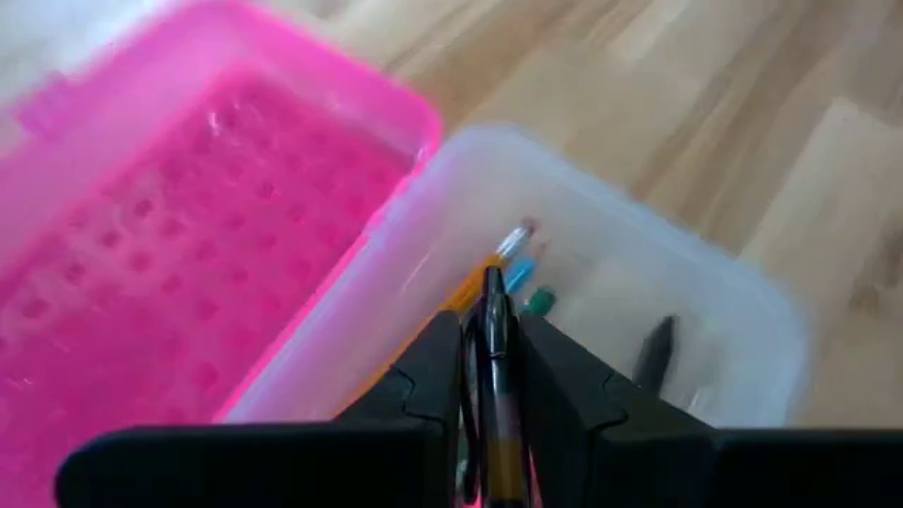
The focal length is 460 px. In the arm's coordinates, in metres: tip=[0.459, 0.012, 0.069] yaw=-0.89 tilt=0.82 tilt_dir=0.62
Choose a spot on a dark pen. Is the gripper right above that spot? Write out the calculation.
Dark pen: pixel (495, 370)
Where the gripper would land: (496, 337)
Offset right in the image ≈ -0.003 m
Offset up in the image ≈ -0.012 m
Image right, in the arm's axes = (cos(yaw), sin(yaw)) = (cos(-0.89), sin(-0.89)) = (0.629, -0.777)
Image up, in the arm's axes = (-sin(yaw), cos(yaw)) = (0.777, 0.629)
Move = offset right * image right + offset up * image up = -0.003 * (0.629, -0.777) + (-0.012) * (0.777, 0.629) = (-0.011, -0.005) m
New position = tip + move = (0.459, 0.012) + (-0.011, -0.005) = (0.448, 0.007) m
Length of the move = sqrt((-0.011)^2 + (-0.005)^2) = 0.012 m
Lined up (within 0.02 m)? 0.012 < 0.02, so yes
